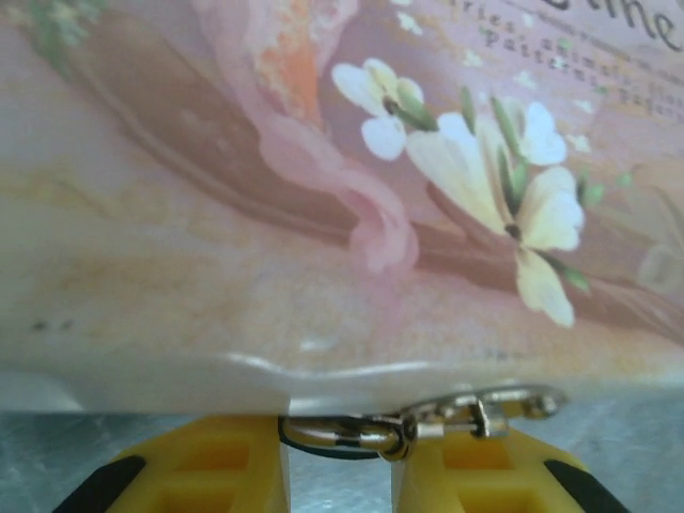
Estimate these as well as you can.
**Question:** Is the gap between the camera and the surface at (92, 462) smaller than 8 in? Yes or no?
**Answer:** yes

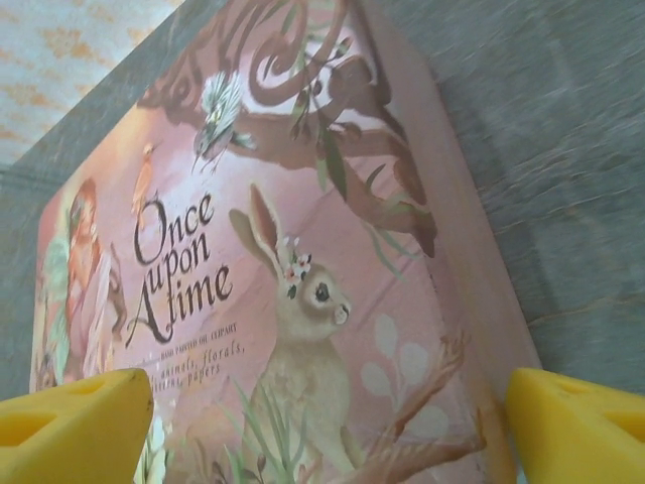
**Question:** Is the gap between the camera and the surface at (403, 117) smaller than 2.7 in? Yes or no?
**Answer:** no

